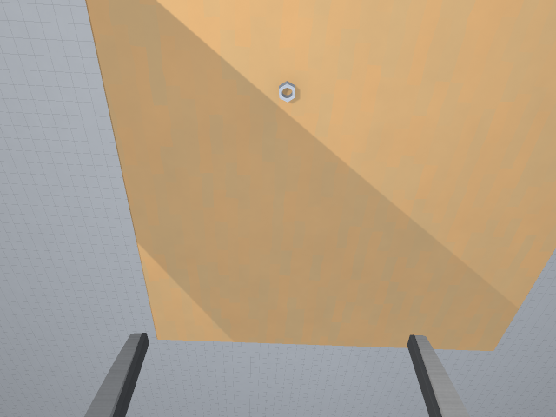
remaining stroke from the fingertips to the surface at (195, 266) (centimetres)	31.0
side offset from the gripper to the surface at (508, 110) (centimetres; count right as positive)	23.3
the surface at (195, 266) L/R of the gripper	left
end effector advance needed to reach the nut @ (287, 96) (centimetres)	29.6
